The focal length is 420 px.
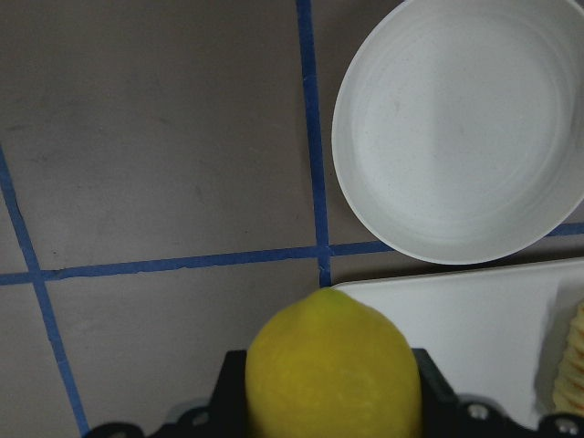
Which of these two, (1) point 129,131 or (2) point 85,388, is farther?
(2) point 85,388

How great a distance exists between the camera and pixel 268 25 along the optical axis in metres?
0.291

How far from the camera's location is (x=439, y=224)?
0.335 m

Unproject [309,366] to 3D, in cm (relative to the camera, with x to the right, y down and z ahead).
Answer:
(0.5, 4.2, 12.2)

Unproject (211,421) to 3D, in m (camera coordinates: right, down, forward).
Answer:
(-0.021, 0.052, 0.109)

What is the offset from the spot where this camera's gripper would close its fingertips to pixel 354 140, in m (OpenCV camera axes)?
(0.032, -0.115, 0.149)

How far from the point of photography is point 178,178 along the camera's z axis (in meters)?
0.324

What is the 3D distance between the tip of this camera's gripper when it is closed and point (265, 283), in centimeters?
19.7

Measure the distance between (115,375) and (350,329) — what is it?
325 millimetres

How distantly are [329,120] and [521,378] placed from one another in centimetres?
29.4

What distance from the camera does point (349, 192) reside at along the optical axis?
11.99 inches

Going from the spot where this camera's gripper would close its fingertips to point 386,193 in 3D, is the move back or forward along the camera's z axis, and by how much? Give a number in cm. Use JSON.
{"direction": "forward", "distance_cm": 16.6}

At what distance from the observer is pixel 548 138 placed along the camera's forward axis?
12.44 inches

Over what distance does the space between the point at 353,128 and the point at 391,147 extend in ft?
0.111

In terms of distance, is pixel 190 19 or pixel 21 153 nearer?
pixel 190 19

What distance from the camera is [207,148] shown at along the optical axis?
317mm

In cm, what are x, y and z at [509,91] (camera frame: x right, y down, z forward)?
(15.6, -9.2, 30.6)

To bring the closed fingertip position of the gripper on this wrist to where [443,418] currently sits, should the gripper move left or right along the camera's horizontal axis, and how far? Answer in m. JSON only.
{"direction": "right", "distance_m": 0.029}

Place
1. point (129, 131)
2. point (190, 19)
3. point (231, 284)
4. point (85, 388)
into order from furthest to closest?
point (85, 388), point (231, 284), point (129, 131), point (190, 19)

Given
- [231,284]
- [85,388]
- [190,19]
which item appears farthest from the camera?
[85,388]

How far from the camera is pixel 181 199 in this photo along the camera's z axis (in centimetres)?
32.9

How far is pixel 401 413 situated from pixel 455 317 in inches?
10.65

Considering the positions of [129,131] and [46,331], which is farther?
[46,331]

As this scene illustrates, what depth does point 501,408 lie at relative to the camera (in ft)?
1.309

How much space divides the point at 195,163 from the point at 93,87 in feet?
0.289

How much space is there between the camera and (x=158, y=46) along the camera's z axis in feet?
0.964
